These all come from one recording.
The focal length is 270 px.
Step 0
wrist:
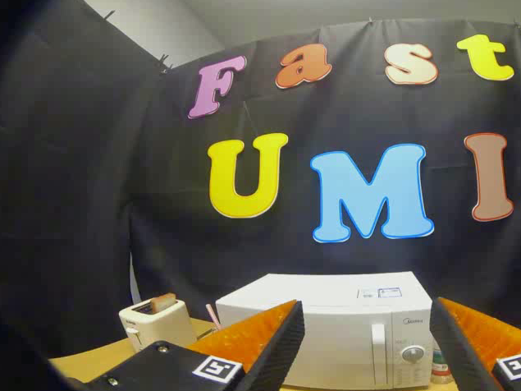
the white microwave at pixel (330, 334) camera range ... 38 centimeters
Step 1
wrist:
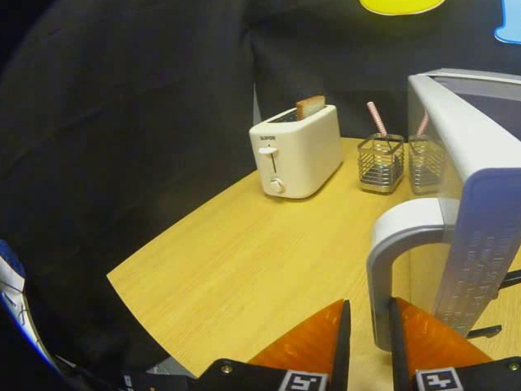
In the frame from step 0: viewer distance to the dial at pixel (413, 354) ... 32 centimeters
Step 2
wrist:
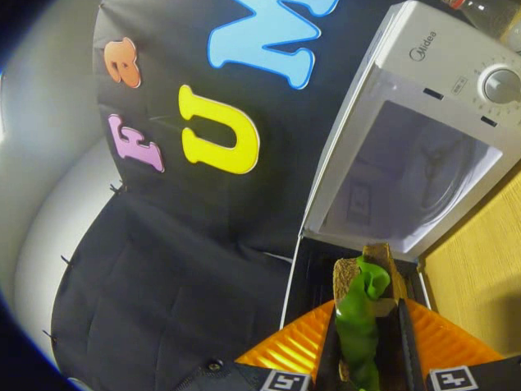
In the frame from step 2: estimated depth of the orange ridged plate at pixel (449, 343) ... 7 centimeters
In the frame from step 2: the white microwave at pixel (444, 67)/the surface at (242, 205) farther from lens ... the surface at (242, 205)
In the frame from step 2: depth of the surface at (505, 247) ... 22 centimeters
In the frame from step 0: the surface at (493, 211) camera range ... 55 centimeters
